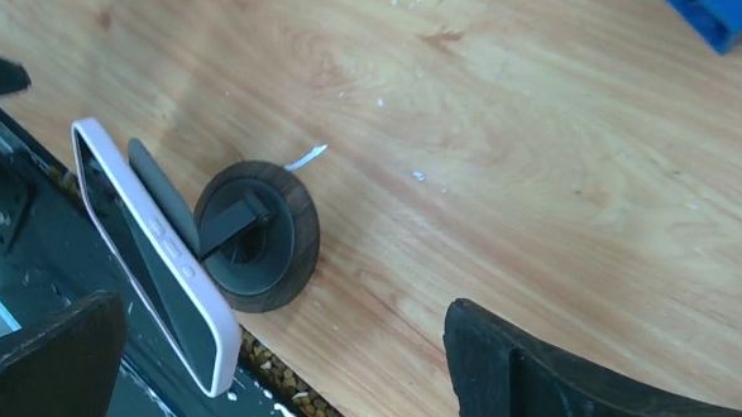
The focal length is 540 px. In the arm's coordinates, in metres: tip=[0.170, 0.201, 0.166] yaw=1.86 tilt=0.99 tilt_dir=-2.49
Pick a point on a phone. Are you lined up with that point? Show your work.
Phone: pixel (173, 286)
Spot straight below the gripper: (435, 277)
Offset right in the picture: about -0.090 m
Offset up in the picture: about -0.001 m
Picture right, in the arm's axes = (cos(yaw), sin(yaw)) = (cos(1.86), sin(1.86)) = (-0.285, 0.958)
Picture up, in the arm's axes = (-sin(yaw), cos(yaw)) = (-0.958, -0.285)
Move = offset right * picture right + offset up * picture up = -0.090 * (-0.285, 0.958) + (-0.001) * (-0.958, -0.285) = (0.027, -0.086) m
New position = tip + move = (0.170, 0.201) + (0.027, -0.086) = (0.197, 0.115) m
Distance to move = sqrt(0.027^2 + (-0.086)^2) = 0.090 m
Lined up (within 0.02 m)? 0.090 >= 0.02, so no
